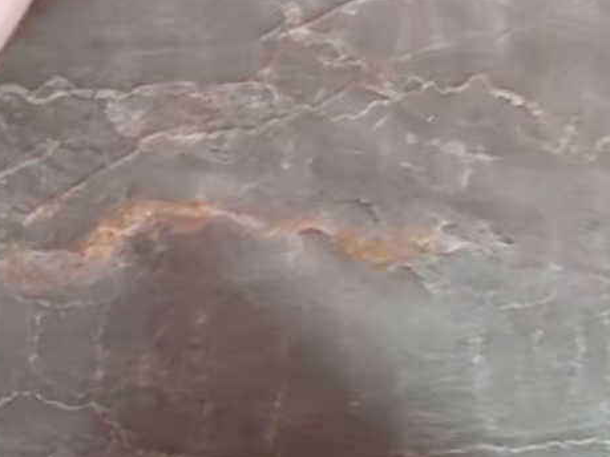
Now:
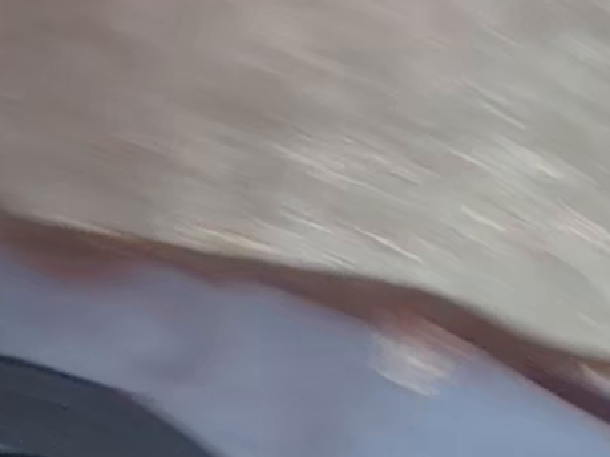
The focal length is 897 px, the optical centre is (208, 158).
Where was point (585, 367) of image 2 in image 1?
out of view
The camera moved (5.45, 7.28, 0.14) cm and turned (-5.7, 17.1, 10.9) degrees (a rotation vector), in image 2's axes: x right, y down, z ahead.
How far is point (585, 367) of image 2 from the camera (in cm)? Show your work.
In image 1: out of view, so can't triangulate
Estimated depth ≈ 24.9 cm
